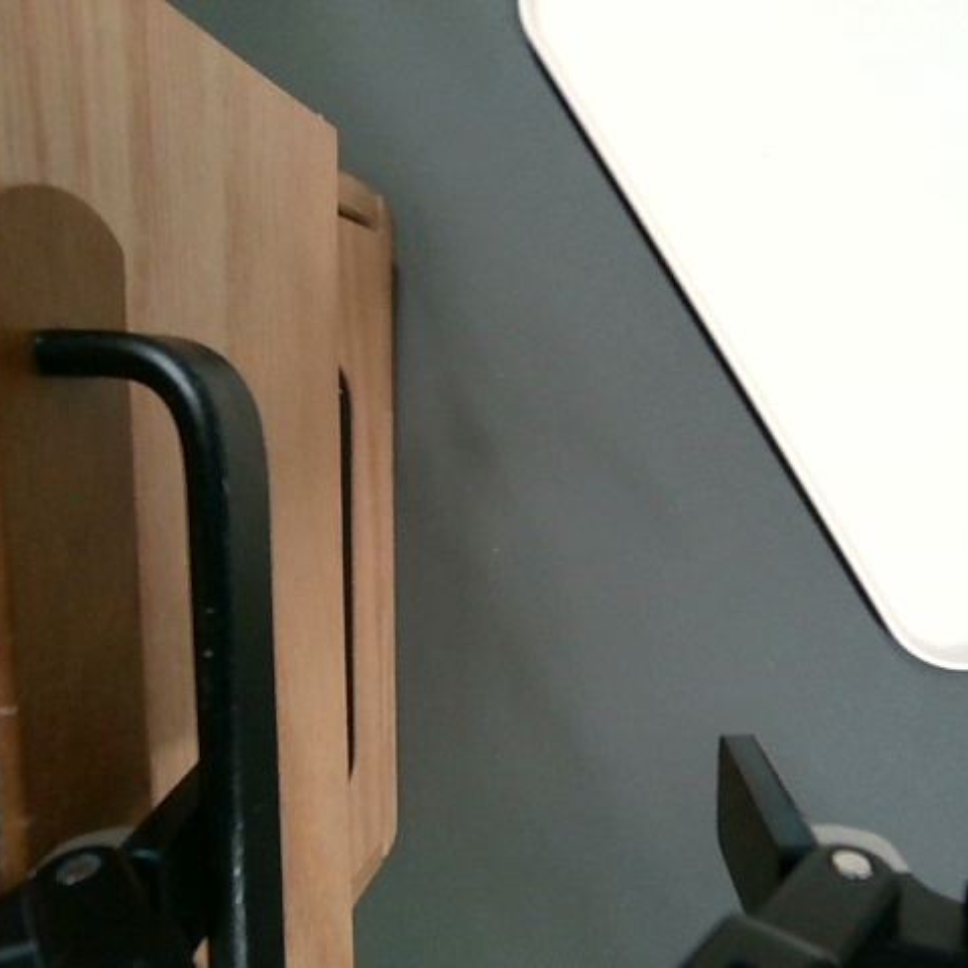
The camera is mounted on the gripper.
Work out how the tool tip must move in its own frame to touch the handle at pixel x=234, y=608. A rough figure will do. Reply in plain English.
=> About 33 millimeters left, 40 millimeters up and 36 millimeters back.
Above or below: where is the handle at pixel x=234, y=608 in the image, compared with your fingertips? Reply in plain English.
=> In the image, the handle at pixel x=234, y=608 is above the fingertips.
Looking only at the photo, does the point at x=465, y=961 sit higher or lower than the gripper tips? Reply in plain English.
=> The point at x=465, y=961 is lower in the photo.
